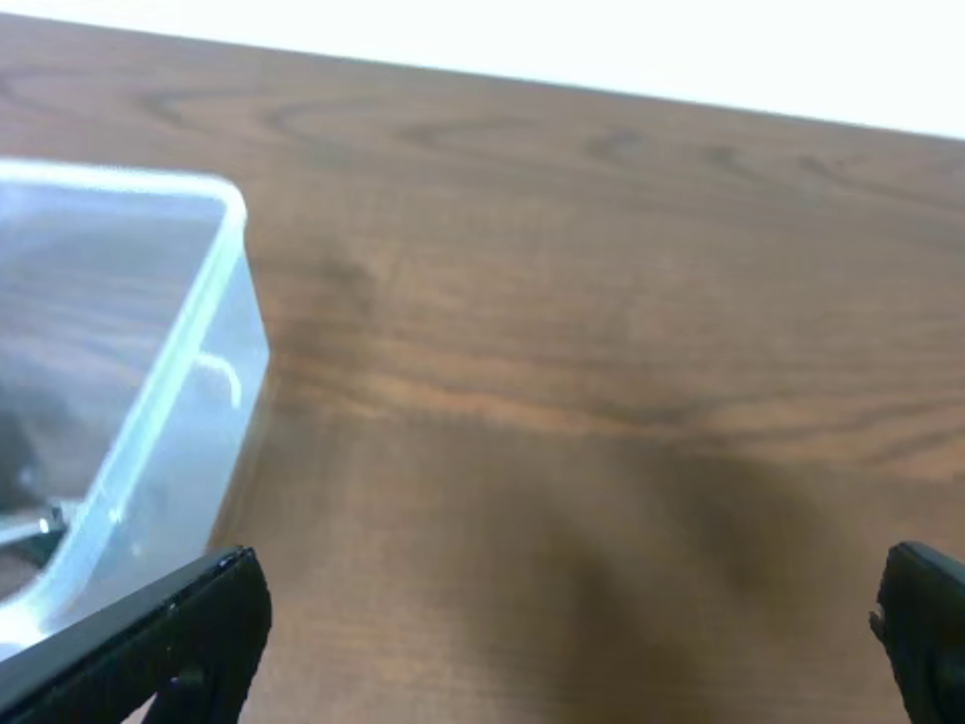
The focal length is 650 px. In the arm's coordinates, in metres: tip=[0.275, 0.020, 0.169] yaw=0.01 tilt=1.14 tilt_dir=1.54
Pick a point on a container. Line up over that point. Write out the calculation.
Container: pixel (95, 342)
Going straight down, the gripper lands: below the picture
Error right in the picture ≈ -0.227 m
Error up in the picture ≈ 0.187 m
Picture right, in the arm's axes = (cos(yaw), sin(yaw)) = (cos(0.01), sin(0.01)) = (1.000, 0.010)
Picture up, in the arm's axes = (-sin(yaw), cos(yaw)) = (-0.010, 1.000)
Move = error right × picture right + error up × picture up = -0.227 × (1.000, 0.010) + 0.187 × (-0.010, 1.000) = (-0.229, 0.185) m
Target = tip + move = (0.275, 0.020) + (-0.229, 0.185) = (0.046, 0.205) m
Length of the move = √((-0.229)² + 0.185²) = 0.294 m
Lined up before the move (within 0.02 m)? 0.294 ≥ 0.02, so no
